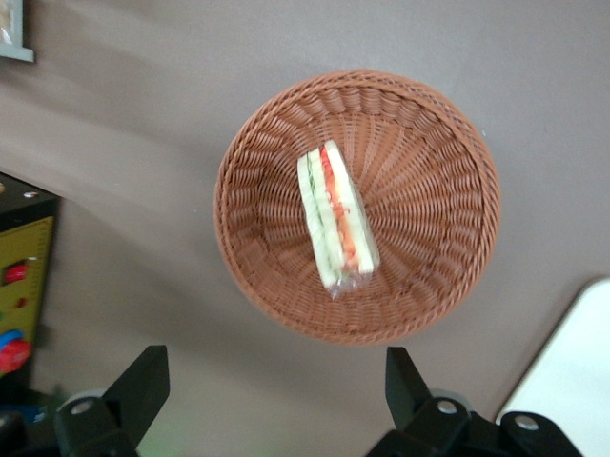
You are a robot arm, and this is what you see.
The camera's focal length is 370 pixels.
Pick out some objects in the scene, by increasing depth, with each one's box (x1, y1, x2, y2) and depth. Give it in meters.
wrapped sandwich: [297, 141, 379, 297]; 0.327 m
brown wicker basket: [214, 70, 499, 345]; 0.401 m
yellow black control box: [0, 173, 59, 404]; 0.422 m
white board: [498, 279, 610, 457]; 0.472 m

